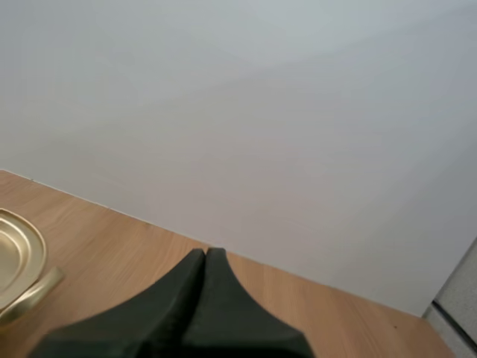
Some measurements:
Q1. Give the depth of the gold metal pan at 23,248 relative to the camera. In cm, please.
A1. 25.3 cm

